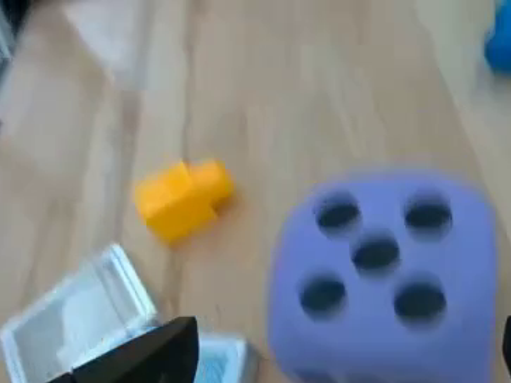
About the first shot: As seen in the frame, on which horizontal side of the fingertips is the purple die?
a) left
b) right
b
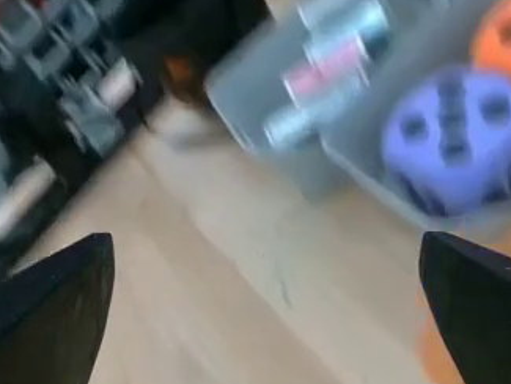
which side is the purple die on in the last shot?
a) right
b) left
a
